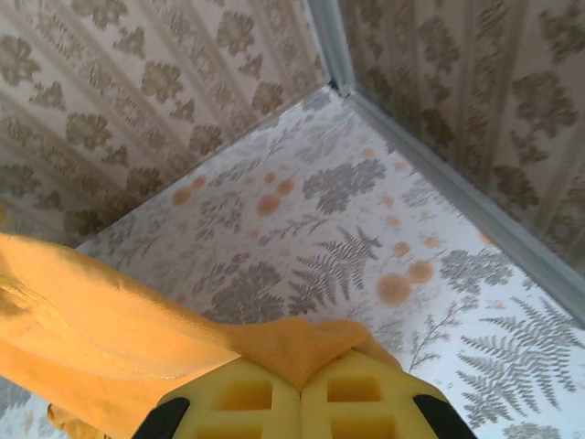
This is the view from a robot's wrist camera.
Prompt: Which lies at a shorter distance from the camera: the spot at (48, 32) or the spot at (286, 338)?
Response: The spot at (286, 338) sits closer.

Prompt: Given 0.18 metres, is the spot at (536, 389) nearer the camera than that?
Response: no

Prompt: How far from the camera would you say the spot at (514, 109) is?
Response: That's 0.359 metres.

Prompt: What distance is there between the spot at (536, 389) and the spot at (286, 338)?
Response: Roughly 0.384 metres.

Prompt: i need the depth for the spot at (521, 61)
Response: It's 0.317 metres away.

Prompt: Is the camera more than 0.7 metres away from the spot at (478, 243)?
Response: no

Prompt: Find the distance between the spot at (149, 99) and the camera.
Response: 0.574 metres.

